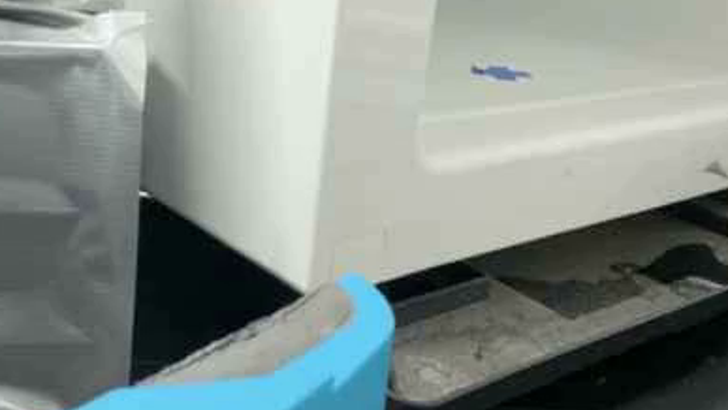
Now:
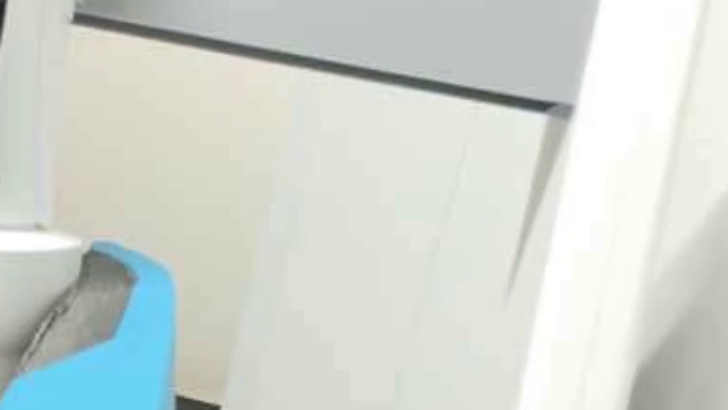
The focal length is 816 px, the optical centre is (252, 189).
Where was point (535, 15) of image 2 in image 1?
out of view
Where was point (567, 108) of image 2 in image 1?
out of view
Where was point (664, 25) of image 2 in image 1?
out of view
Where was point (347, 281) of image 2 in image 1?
out of view
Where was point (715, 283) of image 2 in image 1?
out of view
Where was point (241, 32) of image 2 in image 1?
out of view
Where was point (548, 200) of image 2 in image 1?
out of view
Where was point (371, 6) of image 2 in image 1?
out of view
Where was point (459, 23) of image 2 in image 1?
out of view
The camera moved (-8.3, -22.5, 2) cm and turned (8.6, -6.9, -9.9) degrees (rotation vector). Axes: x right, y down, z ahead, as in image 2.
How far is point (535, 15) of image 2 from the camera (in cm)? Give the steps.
In image 1: out of view, so can't triangulate
Estimated depth ≈ 16.8 cm
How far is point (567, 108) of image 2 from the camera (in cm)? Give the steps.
In image 1: out of view, so can't triangulate
Estimated depth ≈ 17.0 cm
